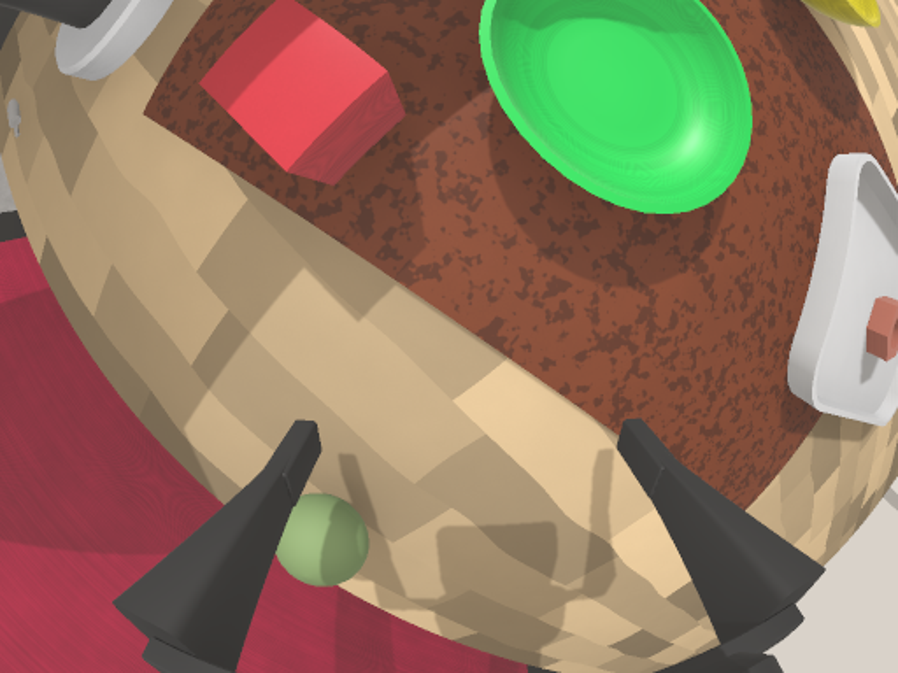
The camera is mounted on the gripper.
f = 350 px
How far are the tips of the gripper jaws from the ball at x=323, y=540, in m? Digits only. 0.071
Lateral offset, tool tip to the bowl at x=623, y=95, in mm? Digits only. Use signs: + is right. 51
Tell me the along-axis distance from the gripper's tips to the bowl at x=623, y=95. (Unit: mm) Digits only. 18
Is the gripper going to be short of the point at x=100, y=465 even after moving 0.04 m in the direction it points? yep
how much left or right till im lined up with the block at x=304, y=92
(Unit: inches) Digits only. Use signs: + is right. -1.7
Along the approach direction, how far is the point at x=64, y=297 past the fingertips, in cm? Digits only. 2.7
